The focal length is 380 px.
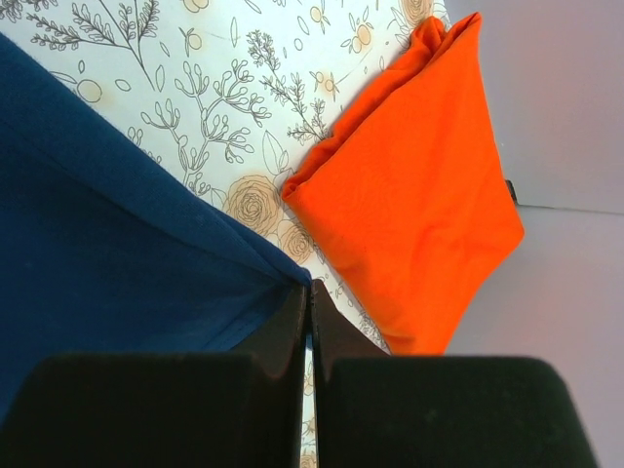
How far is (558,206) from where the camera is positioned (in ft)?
1.412

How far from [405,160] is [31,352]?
23.1 centimetres

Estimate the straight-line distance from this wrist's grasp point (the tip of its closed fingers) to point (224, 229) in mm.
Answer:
42

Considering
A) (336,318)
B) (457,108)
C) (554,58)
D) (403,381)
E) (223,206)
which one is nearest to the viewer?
(403,381)

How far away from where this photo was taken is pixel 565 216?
426 millimetres

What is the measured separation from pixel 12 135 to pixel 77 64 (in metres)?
0.044

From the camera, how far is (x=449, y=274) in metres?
0.331

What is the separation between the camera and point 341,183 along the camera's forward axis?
9.08 inches

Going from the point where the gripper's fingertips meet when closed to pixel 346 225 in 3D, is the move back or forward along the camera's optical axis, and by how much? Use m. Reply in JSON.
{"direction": "forward", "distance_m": 0.089}

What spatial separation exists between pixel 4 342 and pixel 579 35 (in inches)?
15.67

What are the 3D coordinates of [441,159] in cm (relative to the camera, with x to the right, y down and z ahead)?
(9.8, -6.0, 29.0)

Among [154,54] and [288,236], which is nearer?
[154,54]

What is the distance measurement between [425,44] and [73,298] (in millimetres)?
277

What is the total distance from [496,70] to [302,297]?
32.7cm

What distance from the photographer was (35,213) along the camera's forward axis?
13.8cm

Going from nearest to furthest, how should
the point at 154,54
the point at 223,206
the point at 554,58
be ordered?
the point at 154,54, the point at 223,206, the point at 554,58

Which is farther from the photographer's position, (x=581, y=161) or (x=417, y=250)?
(x=581, y=161)

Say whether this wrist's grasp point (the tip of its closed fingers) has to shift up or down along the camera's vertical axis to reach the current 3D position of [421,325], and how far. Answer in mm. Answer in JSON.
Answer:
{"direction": "down", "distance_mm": 49}

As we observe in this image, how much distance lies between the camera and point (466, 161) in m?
0.317

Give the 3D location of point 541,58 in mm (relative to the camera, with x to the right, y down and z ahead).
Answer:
(190, -149, 313)

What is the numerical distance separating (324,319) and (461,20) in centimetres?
28.4

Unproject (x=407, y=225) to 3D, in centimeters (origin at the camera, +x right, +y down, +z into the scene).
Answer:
(6.8, -0.9, 27.4)

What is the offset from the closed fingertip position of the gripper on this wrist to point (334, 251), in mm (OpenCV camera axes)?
(16, -11, 96)

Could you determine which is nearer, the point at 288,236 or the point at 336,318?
the point at 336,318

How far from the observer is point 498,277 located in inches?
16.78

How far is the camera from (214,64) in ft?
0.628

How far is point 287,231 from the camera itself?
0.784 ft
